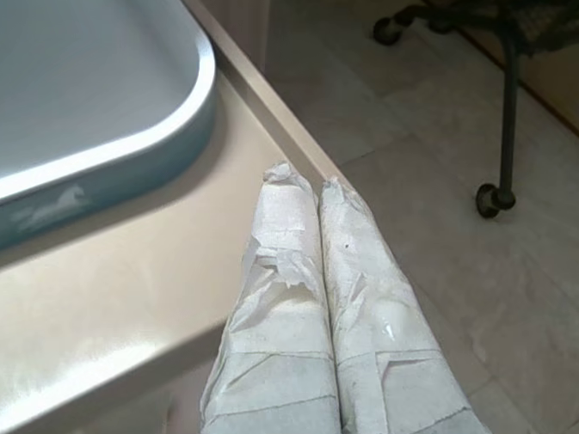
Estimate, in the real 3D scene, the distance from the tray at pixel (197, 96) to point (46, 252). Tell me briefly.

Around 164 millimetres.

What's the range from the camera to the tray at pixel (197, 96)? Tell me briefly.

Roughly 438 millimetres from the viewpoint.

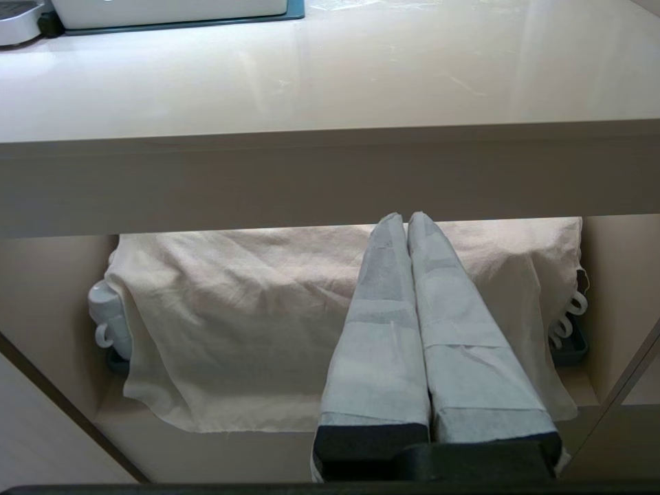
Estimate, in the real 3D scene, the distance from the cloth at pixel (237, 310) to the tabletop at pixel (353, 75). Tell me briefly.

Around 401 millimetres.

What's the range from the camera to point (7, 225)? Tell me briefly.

Roughly 439 millimetres from the viewpoint.

